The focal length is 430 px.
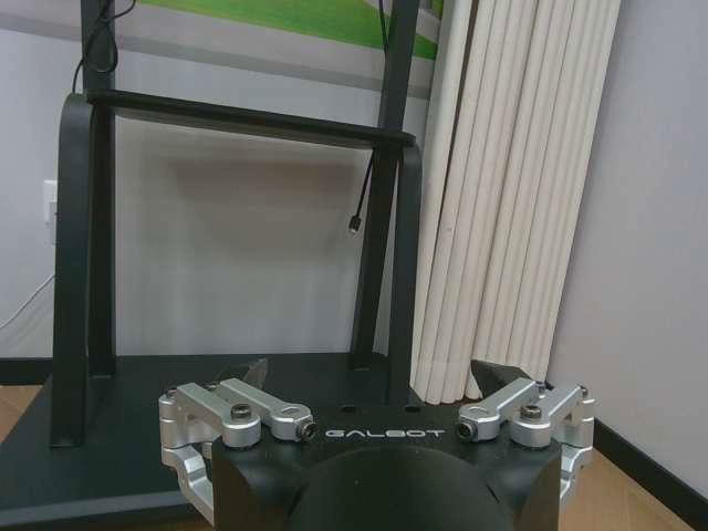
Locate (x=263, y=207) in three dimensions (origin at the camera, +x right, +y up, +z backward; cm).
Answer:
(-18.0, 13.4, -94.7)

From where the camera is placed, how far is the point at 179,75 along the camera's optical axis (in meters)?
0.845

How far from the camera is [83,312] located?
24.39 inches

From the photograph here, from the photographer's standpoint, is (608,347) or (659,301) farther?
(608,347)

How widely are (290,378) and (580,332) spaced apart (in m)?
0.668

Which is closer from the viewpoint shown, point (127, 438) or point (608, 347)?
point (127, 438)

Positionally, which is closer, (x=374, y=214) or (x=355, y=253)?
(x=374, y=214)

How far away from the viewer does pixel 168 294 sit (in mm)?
944

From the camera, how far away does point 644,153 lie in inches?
33.63

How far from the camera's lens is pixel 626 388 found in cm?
87.7

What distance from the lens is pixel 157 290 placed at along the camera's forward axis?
93.6 cm

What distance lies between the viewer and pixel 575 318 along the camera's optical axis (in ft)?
3.294

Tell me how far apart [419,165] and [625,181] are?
1.552 ft

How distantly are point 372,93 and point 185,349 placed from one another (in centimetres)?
70.4

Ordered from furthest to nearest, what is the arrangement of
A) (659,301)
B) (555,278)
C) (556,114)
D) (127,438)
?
(555,278)
(556,114)
(659,301)
(127,438)

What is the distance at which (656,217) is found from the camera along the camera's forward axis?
0.826 m

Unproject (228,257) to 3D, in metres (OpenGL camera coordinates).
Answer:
(-0.260, 0.025, -0.955)

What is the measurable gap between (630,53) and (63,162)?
1.063 metres

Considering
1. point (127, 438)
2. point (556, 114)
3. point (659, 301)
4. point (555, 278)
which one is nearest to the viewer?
point (127, 438)

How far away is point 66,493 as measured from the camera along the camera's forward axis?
55.0 centimetres

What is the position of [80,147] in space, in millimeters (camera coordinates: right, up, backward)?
(-373, 169, -604)

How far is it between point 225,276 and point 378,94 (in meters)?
0.525

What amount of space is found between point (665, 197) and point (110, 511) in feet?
3.401
